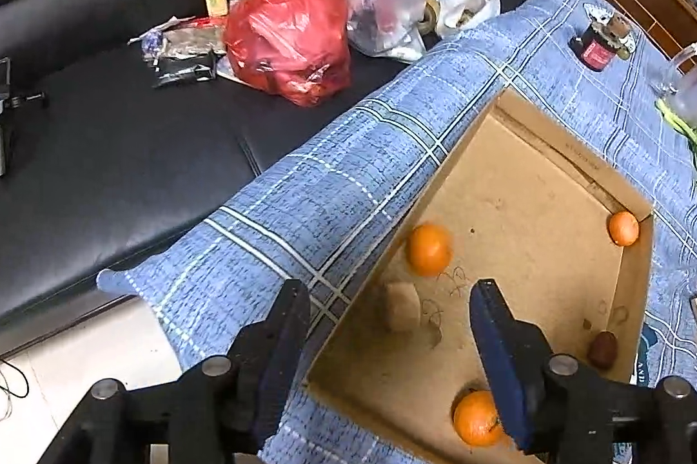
Q1. Express, in the camera's frame, the shift needed to bring the cardboard tray seen at (526, 202) to the location of the orange seen at (429, 246): left/right, up/down, forward/back. (in mm)
A1. Left by 93 millimetres, down by 23 millimetres and back by 83 millimetres.

Q2. Is the orange seen at (429, 246) narrow enough to fit between the fingers when they open to 10 millimetres? True or false?
A2. False.

